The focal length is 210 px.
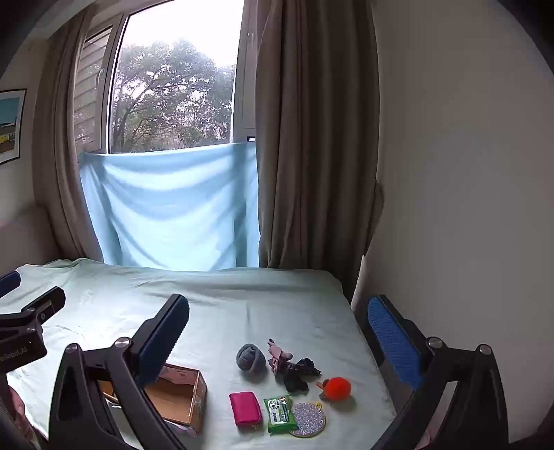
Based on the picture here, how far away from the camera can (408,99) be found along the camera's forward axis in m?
0.550

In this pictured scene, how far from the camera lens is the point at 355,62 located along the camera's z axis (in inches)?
24.86

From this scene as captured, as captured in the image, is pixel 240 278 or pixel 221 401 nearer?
pixel 221 401

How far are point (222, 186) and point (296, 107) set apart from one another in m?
0.536

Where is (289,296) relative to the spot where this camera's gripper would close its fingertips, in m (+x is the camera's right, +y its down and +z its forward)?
(0.051, 0.208, 0.710)

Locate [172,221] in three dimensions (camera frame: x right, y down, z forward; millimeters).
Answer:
(-572, -83, 1069)

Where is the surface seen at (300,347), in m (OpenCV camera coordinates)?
(0.075, 0.356, 0.614)

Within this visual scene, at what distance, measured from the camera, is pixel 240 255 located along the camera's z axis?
1210 mm

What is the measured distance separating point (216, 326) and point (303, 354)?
0.316 metres

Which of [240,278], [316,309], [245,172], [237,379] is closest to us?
[237,379]

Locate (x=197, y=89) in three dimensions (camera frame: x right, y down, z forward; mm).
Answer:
(-408, -757, 853)

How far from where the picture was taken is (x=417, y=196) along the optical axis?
59.7 cm

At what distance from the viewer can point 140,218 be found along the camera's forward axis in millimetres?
1044

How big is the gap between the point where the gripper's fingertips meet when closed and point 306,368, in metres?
0.506

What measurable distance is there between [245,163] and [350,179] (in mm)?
506

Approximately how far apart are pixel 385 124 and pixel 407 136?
0.178 m

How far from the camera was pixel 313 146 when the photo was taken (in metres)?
0.823

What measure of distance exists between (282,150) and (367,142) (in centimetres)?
37.8

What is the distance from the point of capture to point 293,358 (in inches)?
22.71

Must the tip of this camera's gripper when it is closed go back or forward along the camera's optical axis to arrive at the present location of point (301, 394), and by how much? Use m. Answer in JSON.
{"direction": "forward", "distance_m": 0.328}

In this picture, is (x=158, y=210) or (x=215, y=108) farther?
(x=158, y=210)

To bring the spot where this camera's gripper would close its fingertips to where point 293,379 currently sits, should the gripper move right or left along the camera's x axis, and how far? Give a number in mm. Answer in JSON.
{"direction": "right", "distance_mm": 44}

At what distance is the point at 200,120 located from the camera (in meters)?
0.924

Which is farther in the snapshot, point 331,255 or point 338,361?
point 331,255

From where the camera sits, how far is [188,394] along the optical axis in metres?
0.425

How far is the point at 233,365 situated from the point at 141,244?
95.6 cm

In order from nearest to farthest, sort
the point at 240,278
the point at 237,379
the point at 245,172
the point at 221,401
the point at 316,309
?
1. the point at 221,401
2. the point at 237,379
3. the point at 316,309
4. the point at 240,278
5. the point at 245,172
